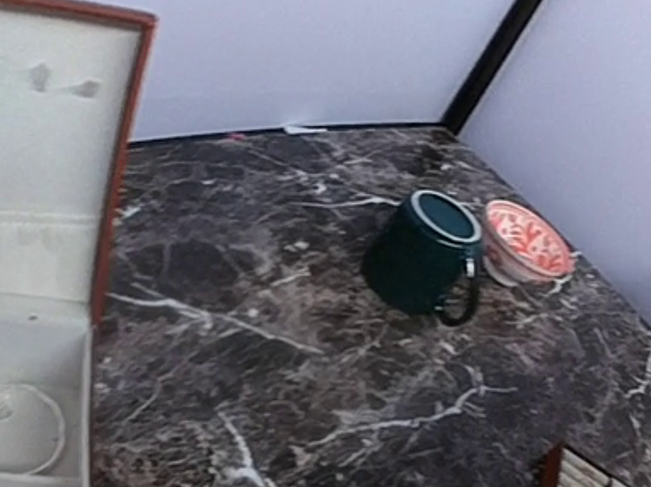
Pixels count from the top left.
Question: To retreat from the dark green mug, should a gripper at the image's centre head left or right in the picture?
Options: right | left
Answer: left

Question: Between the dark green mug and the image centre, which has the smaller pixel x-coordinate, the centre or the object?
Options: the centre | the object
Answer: the centre

